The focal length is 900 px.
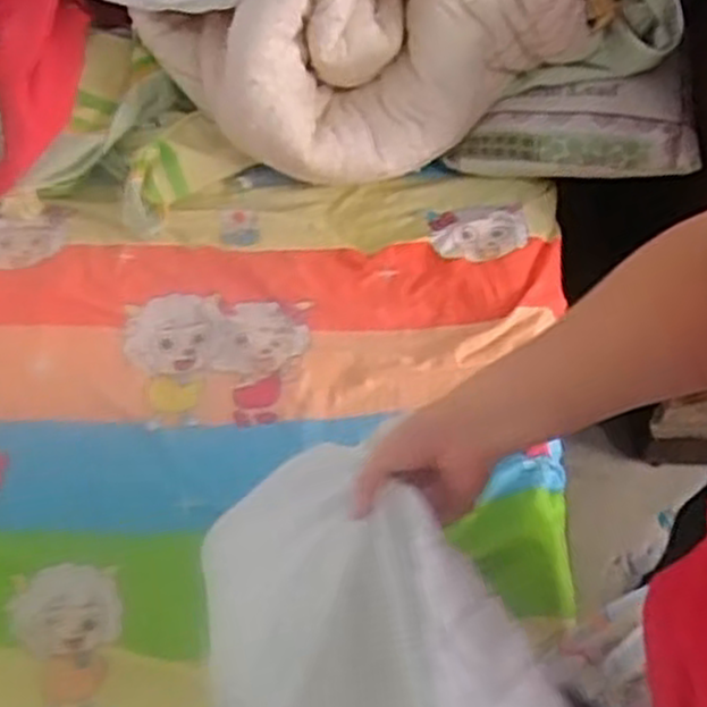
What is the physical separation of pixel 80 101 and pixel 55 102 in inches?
2.03

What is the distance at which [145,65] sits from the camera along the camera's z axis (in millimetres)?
1296

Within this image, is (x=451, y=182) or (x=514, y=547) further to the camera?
(x=451, y=182)

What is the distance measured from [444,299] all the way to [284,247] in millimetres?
236

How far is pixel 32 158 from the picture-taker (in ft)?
4.177

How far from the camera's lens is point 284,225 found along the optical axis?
1250 mm

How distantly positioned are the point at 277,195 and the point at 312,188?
0.169 feet

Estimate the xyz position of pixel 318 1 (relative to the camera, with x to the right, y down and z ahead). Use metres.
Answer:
(-0.044, -0.443, 1.108)

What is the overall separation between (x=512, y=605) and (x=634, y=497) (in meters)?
0.672

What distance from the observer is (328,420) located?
1.065 metres

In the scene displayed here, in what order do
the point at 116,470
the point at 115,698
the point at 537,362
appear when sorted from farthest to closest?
the point at 116,470 > the point at 115,698 > the point at 537,362

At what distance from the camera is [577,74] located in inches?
47.73

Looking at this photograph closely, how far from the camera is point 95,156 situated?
4.139 ft

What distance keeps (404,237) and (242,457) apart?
15.26 inches

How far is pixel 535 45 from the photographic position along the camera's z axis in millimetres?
1160

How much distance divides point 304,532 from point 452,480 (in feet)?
0.447

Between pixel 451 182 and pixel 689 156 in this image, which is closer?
pixel 689 156

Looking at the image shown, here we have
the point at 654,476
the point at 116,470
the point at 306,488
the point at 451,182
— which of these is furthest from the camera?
the point at 654,476

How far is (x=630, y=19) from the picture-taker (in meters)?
1.184

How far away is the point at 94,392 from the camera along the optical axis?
43.26 inches

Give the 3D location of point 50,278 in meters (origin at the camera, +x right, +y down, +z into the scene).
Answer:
(-0.413, -0.103, 1.226)

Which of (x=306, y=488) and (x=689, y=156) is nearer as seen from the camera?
(x=306, y=488)

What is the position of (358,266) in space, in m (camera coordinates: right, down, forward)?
(0.006, -0.117, 1.192)
